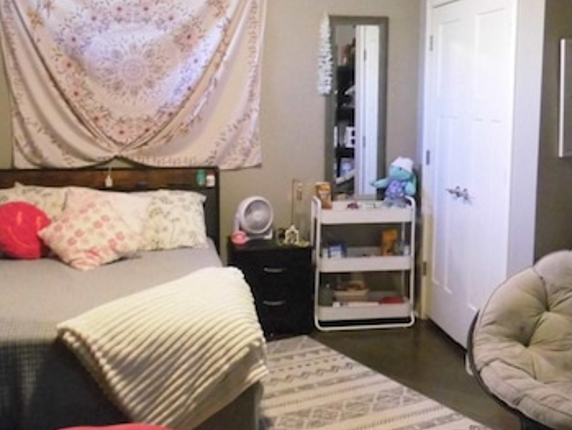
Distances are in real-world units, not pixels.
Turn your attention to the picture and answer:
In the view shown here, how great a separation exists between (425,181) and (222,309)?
7.19 ft

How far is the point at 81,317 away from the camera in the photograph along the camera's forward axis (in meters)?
2.51

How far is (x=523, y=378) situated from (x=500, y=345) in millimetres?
219

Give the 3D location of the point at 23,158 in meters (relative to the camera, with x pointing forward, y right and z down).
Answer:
(4.12, -1.57, -0.34)

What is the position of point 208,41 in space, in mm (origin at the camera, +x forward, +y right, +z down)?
(4144, -465, -1044)

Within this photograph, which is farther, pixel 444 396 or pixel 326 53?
pixel 326 53

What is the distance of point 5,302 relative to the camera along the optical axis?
271 centimetres

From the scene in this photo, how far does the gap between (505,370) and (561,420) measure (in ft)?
0.93

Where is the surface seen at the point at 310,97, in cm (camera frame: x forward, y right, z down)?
(441, 16, -75)

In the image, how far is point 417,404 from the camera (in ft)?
10.7

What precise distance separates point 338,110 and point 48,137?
5.92ft

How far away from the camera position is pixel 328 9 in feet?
14.2

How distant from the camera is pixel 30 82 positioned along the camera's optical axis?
4042 millimetres

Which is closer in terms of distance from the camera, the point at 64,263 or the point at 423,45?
the point at 64,263

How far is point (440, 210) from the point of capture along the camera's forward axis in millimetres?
4261

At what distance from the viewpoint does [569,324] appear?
2.75 meters

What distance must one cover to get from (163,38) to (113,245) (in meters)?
1.36

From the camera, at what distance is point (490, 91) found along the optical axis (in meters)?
3.57

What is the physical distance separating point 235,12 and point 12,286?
2123 mm

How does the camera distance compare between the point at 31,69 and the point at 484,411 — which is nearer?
the point at 484,411

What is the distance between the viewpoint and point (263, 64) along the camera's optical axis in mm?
4309
